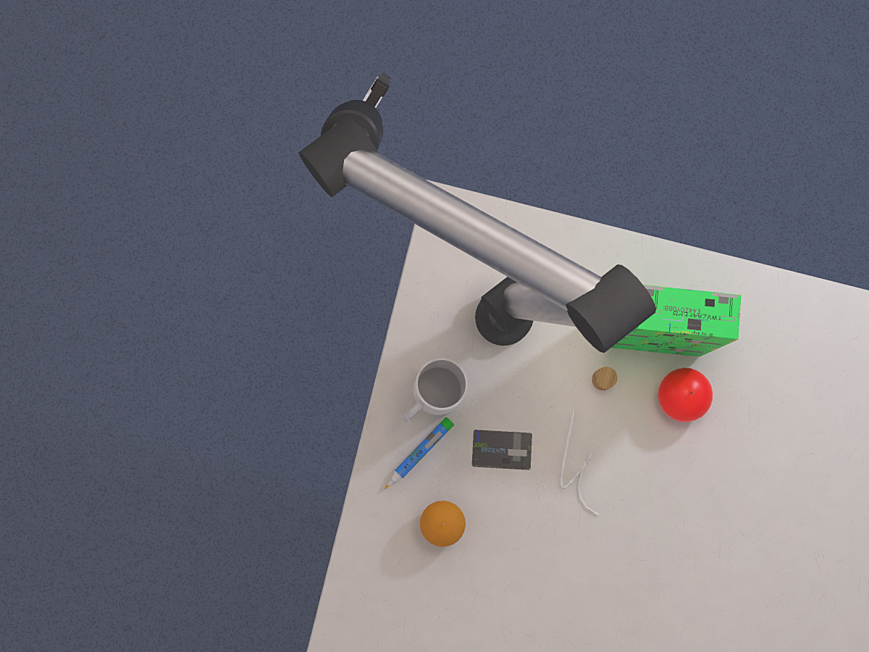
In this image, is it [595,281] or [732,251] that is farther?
[732,251]

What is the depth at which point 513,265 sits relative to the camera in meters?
1.421

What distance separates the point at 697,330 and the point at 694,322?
1.1 cm

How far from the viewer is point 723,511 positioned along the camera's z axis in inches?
77.53

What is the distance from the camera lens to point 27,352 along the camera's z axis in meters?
2.848

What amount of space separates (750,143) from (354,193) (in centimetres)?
88.2

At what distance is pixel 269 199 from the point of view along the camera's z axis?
2914 millimetres

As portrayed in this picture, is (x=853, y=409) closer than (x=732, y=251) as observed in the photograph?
Yes

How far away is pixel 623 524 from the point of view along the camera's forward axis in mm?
1960

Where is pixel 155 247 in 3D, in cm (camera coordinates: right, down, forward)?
(-59.8, -16.8, 288.9)

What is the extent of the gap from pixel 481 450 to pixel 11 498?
128.3 centimetres

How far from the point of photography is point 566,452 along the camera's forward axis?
77.41 inches

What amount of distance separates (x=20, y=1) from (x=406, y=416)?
1605mm

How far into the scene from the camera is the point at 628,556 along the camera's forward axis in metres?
1.954

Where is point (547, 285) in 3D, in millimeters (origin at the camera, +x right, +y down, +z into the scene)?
(117, -42, 1407)

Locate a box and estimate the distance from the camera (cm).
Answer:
[686,322], 178.4 cm

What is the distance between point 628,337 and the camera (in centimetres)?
186.3

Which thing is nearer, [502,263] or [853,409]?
[502,263]
